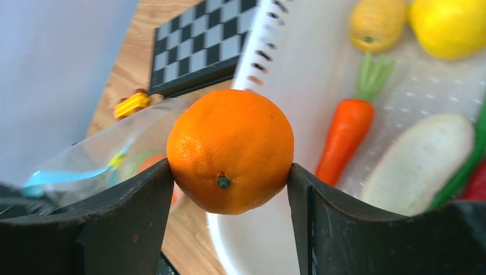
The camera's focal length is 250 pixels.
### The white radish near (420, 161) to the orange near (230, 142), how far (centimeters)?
17.8 cm

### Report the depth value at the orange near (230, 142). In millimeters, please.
116 mm

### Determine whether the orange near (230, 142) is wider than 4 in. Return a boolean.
False

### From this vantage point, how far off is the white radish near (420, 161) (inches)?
8.0 in

